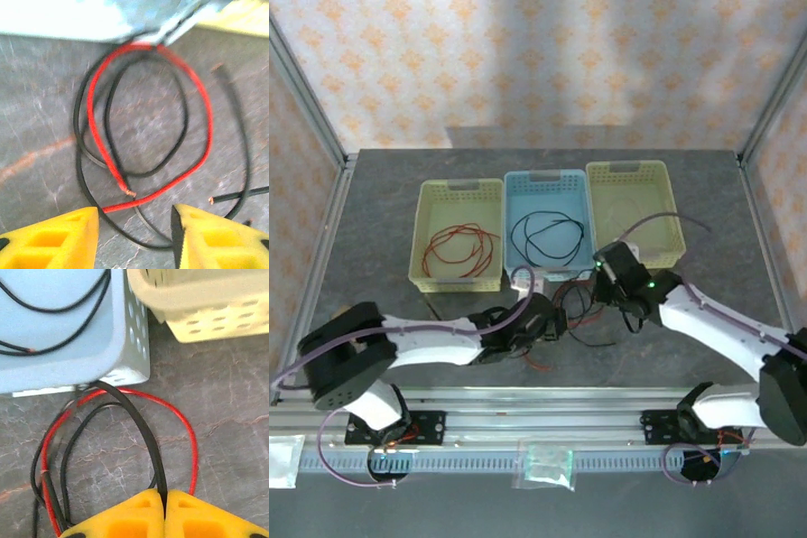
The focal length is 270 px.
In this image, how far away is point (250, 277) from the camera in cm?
9.9

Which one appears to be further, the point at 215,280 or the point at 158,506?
the point at 215,280

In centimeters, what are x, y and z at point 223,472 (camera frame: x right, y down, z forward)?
(5.9, 4.6, 17.2)

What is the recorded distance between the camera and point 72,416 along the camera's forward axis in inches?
8.24

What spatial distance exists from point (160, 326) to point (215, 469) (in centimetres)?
10.9

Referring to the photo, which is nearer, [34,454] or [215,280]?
[215,280]

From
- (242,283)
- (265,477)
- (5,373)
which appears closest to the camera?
(242,283)

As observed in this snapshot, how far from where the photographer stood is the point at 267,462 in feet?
0.537

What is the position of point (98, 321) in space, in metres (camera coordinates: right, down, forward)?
(-0.027, -0.063, 0.209)

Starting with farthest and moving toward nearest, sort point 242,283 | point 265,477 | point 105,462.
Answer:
point 105,462 → point 265,477 → point 242,283

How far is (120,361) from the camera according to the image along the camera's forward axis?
0.114m

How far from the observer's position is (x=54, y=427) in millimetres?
210

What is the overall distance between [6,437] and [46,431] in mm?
37

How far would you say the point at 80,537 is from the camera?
0.064 m

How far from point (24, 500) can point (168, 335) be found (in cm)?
16.5

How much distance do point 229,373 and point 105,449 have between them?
104 millimetres

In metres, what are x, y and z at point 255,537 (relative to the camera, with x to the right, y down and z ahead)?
(0.028, 0.031, 0.059)

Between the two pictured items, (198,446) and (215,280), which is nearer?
(215,280)

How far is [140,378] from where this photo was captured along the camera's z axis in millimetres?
176

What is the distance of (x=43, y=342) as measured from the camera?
222 mm

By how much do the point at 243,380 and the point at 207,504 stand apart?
0.119 m

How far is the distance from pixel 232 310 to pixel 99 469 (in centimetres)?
13.9

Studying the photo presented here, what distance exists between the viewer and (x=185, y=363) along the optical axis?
18.8 cm
